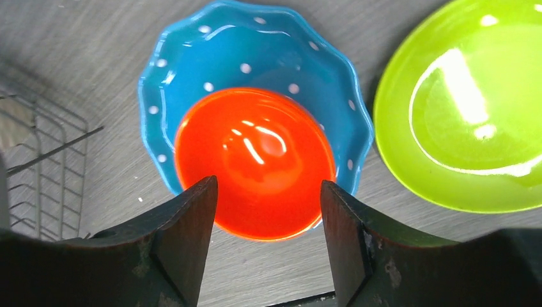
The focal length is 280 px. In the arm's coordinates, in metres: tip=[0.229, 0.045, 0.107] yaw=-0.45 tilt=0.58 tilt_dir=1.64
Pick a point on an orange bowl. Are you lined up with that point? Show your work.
Orange bowl: at (251, 140)
Going straight down, the gripper lands at: (290, 152)
Error right in the picture ≈ -0.029 m
Error up in the picture ≈ 0.006 m
Picture right, in the arm's axes = (cos(yaw), sin(yaw)) = (cos(-0.45), sin(-0.45)) = (0.900, -0.435)
Picture up, in the arm's axes = (-sin(yaw), cos(yaw)) = (0.435, 0.900)
Move = error right · picture right + error up · picture up = -0.029 · (0.900, -0.435) + 0.006 · (0.435, 0.900) = (-0.023, 0.018) m
New position = tip + move = (0.229, 0.045) + (-0.023, 0.018) = (0.206, 0.063) m
Distance to move = √((-0.023)² + 0.018²) = 0.029 m
Lined up (within 0.02 m)? 0.029 ≥ 0.02, so no
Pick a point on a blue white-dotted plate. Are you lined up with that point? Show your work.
Blue white-dotted plate: at (241, 45)
Going straight down, the gripper lands at: (290, 152)
Error right in the picture ≈ -0.048 m
Error up in the picture ≈ 0.070 m
Picture right, in the arm's axes = (cos(yaw), sin(yaw)) = (cos(-0.45), sin(-0.45)) = (0.900, -0.435)
Picture up, in the arm's axes = (-sin(yaw), cos(yaw)) = (0.435, 0.900)
Move = error right · picture right + error up · picture up = -0.048 · (0.900, -0.435) + 0.070 · (0.435, 0.900) = (-0.013, 0.084) m
New position = tip + move = (0.229, 0.045) + (-0.013, 0.084) = (0.216, 0.129) m
Distance to move = √((-0.013)² + 0.084²) = 0.085 m
Lined up (within 0.02 m)? 0.085 ≥ 0.02, so no
